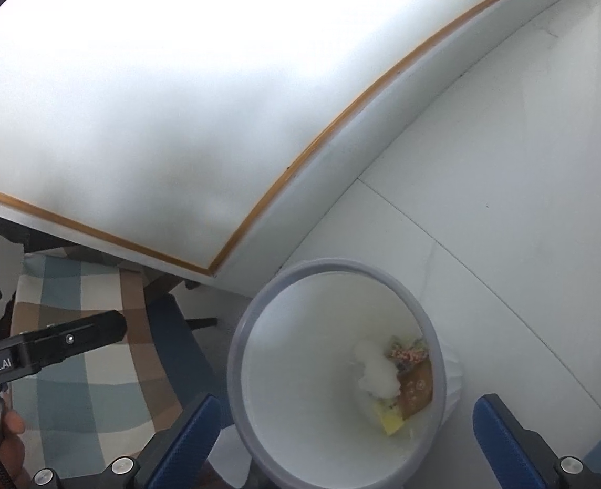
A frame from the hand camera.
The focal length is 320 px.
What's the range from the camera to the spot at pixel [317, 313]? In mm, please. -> 319
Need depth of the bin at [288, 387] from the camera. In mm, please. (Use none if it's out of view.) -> 316
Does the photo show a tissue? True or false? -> True
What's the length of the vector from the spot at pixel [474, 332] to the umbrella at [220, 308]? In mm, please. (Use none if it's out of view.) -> none
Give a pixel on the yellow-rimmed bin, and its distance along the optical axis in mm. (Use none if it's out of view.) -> none
